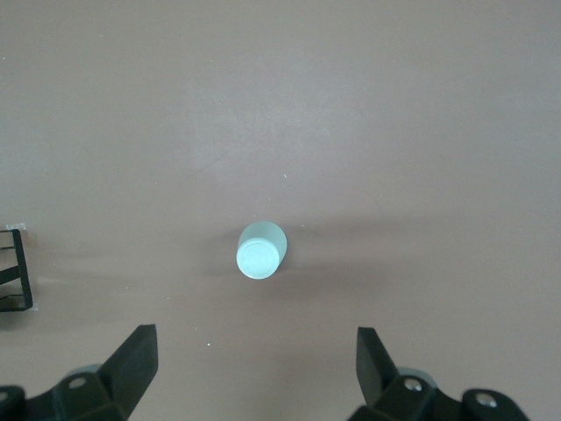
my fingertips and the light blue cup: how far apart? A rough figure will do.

About 27 centimeters.

